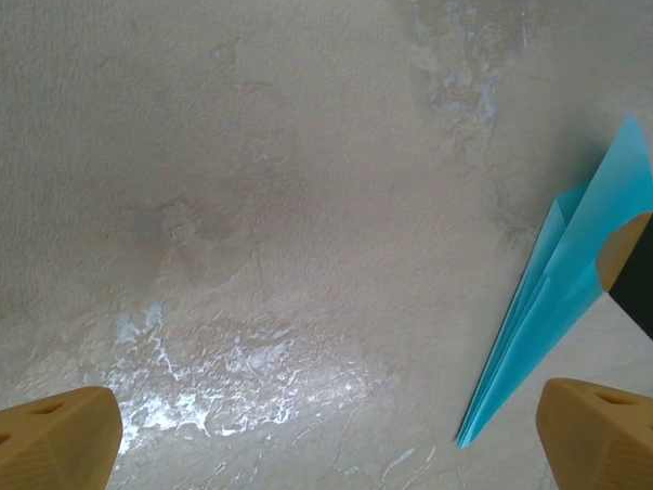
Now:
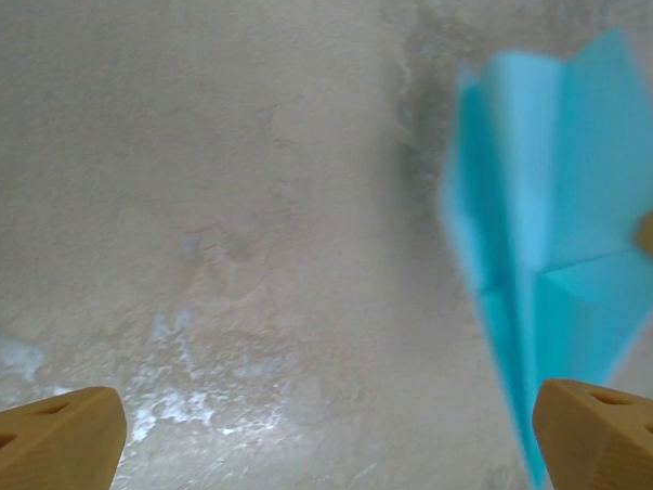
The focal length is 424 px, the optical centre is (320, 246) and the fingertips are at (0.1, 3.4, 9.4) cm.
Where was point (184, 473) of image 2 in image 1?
[182, 481]
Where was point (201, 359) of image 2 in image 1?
[184, 357]
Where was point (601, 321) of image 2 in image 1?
out of view
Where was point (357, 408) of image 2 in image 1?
[386, 390]
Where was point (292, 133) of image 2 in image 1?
[265, 72]
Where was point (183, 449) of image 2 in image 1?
[176, 456]
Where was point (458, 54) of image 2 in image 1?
out of view
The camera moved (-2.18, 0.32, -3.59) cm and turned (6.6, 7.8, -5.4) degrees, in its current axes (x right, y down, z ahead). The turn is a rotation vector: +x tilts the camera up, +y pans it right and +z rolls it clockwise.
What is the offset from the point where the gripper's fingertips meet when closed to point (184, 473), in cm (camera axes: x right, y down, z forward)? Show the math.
Match in image 1: (182, 481)
Lens distortion: small
Without the rotation = (182, 481) rotated by (-6.6, -7.8, 5.4) degrees = (73, 548)
Parallax in x = 73 − 184 = -111 px
Pixels from centre = 73 − 320 = -247 px
Depth = (focal length × move right − pixels from centre × move ahead) / parallax = (424 × (-2.18) − (-247) × (-3.59)) / (-111) = (-924.32 − 886.73) / (-111) = -1811.05 / (-111) = 16.3 cm
Right of the camera = (x − centre x) × depth / focal length = (184 − 320) × 16.3 / 424 = -5.2 cm
Down from the camera = (y − centre y) × depth / focal length = (473 − 246) × 16.3 / 424 = 8.7 cm
From the fingertips = (right, down, depth) − fingertips = (-5.2, 8.7, 16.3) − (0.1, 3.4, 9.4) = (-5.3, 5.3, 6.9) cm
Between the fingers? no
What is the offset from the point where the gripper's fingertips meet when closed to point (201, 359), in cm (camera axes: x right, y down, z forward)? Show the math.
Match in image 1: (184, 357)
Lens distortion: small
Without the rotation = (184, 357) rotated by (-6.6, -7.8, 5.4) degrees = (97, 402)
Parallax in x = 97 − 201 = -104 px
Pixels from centre = 97 − 320 = -223 px
Depth = (focal length × move right − pixels from centre × move ahead) / parallax = (424 × (-2.18) − (-223) × (-3.59)) / (-104) = (-924.32 − 800.57) / (-104) = -1724.89 / (-104) = 16.6 cm
Right of the camera = (x − centre x) × depth / focal length = (201 − 320) × 16.6 / 424 = -4.7 cm
Down from the camera = (y − centre y) × depth / focal length = (359 − 246) × 16.6 / 424 = 4.4 cm
From the fingertips = (right, down, depth) − fingertips = (-4.7, 4.4, 16.6) − (0.1, 3.4, 9.4) = (-4.8, 1.0, 7.2) cm
Between the fingers? no
